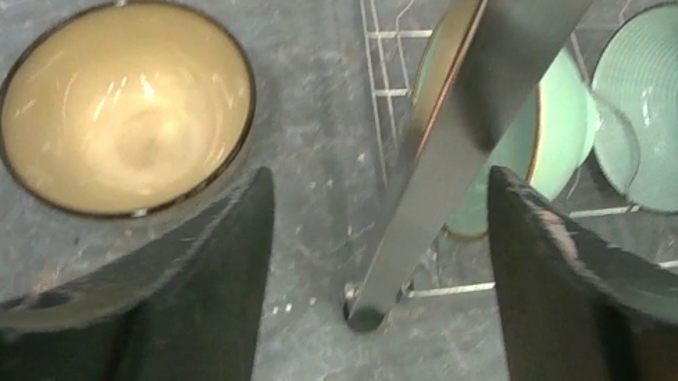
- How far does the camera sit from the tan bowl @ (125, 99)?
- 0.360 m
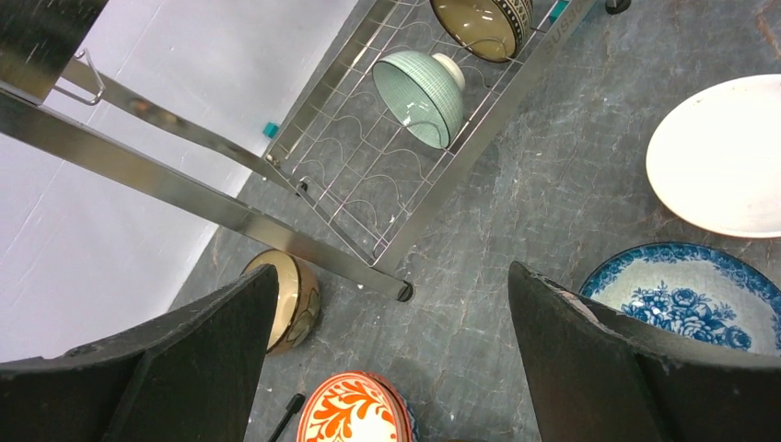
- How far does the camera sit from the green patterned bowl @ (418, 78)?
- 0.357 m
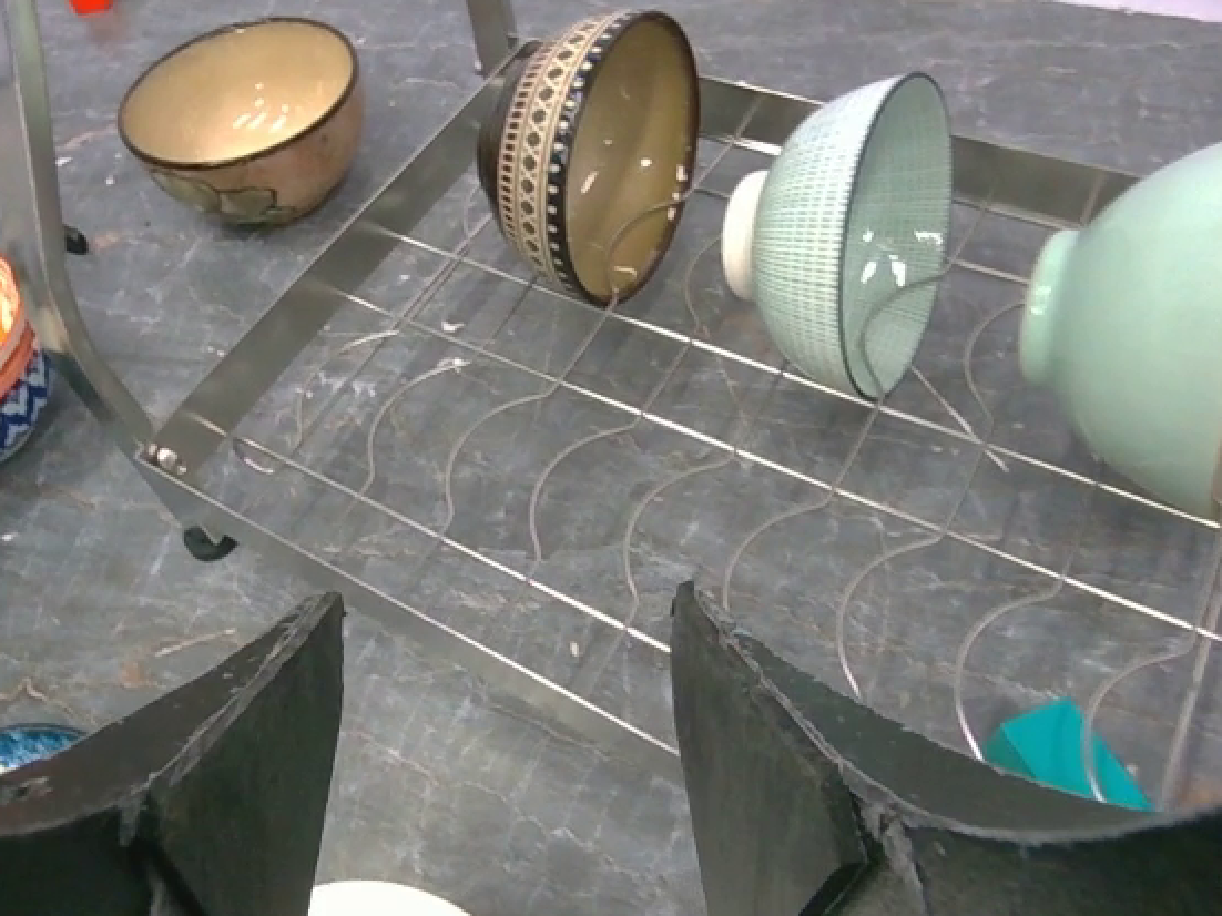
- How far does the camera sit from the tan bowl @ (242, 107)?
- 0.545 m
